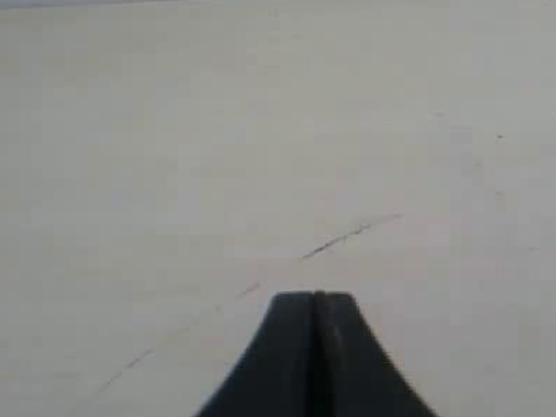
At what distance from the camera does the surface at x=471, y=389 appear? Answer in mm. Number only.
310
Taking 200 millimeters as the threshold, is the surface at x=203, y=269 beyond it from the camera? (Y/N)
Y.
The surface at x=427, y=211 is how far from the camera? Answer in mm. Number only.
402
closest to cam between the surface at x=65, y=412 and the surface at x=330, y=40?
surface at x=65, y=412
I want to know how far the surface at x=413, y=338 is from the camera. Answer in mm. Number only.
334
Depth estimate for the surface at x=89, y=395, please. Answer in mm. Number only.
329
